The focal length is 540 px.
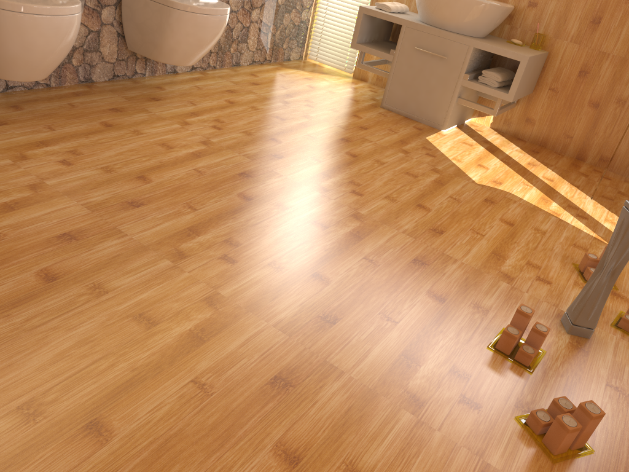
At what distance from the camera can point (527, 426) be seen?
137 centimetres

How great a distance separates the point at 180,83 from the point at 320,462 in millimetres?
2613

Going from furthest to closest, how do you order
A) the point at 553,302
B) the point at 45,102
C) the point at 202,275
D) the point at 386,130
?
the point at 386,130 → the point at 45,102 → the point at 553,302 → the point at 202,275

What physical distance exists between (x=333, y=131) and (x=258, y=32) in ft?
4.10

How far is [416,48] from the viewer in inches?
134

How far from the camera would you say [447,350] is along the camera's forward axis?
1569mm

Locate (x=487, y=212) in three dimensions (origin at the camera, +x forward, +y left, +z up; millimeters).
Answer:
(2490, -791, 105)

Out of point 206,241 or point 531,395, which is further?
point 206,241

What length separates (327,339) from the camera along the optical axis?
4.92 ft

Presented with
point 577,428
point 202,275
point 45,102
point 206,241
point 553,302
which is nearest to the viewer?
point 577,428

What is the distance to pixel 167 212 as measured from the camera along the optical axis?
1.91m

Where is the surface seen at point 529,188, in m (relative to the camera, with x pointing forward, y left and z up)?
(2.88, -1.14, 0.25)

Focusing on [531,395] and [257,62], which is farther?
[257,62]

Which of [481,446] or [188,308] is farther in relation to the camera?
[188,308]

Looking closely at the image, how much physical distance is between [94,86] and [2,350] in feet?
6.57

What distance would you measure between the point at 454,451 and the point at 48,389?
912 mm

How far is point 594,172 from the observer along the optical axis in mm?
3382

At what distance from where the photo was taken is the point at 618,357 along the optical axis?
67.4 inches

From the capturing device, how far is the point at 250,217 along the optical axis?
2006 millimetres

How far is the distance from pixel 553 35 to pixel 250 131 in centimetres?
206

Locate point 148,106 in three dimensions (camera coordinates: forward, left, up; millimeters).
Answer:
(2790, 851, 665)

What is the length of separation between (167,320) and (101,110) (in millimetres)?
1569

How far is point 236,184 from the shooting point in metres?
2.22
